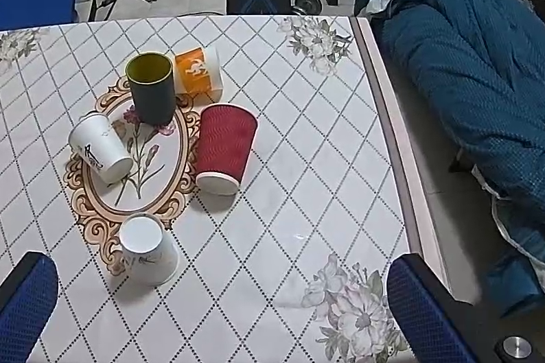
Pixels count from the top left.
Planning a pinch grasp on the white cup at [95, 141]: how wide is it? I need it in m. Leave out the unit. 0.063
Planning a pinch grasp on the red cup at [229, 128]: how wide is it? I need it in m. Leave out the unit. 0.073
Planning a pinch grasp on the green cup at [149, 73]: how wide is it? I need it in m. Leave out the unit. 0.065
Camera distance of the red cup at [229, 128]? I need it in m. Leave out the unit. 0.586
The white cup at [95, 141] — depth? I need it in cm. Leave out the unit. 59.2
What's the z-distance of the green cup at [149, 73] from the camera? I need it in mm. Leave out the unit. 647
